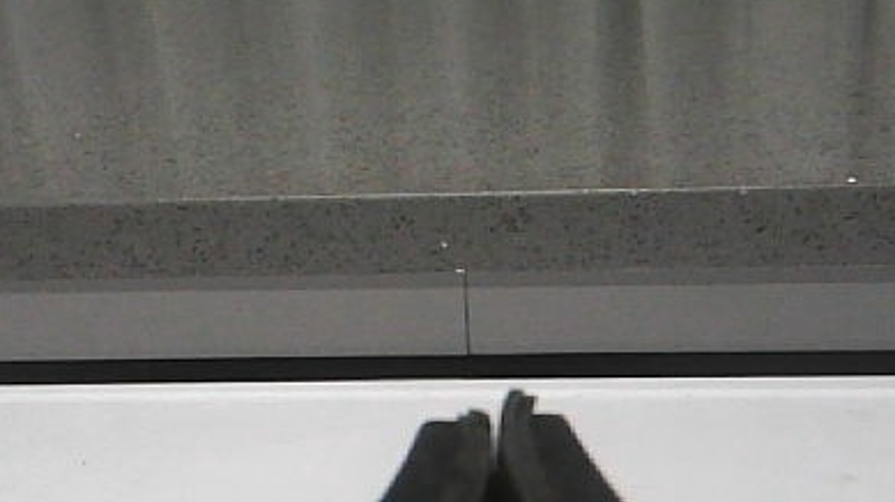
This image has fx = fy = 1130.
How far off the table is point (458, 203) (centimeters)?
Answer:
Its height is 9.2 cm.
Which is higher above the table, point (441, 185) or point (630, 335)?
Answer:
Point (441, 185) is higher.
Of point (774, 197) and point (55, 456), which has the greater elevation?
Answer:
It's point (774, 197).
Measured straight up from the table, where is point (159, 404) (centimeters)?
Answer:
Its height is 0.0 cm.
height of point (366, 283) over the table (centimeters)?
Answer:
It's 4.9 cm up.
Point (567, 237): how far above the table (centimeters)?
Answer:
It's 7.4 cm up.
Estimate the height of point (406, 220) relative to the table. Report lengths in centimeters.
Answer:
Its height is 8.5 cm.
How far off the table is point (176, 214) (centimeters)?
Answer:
Its height is 9.0 cm.
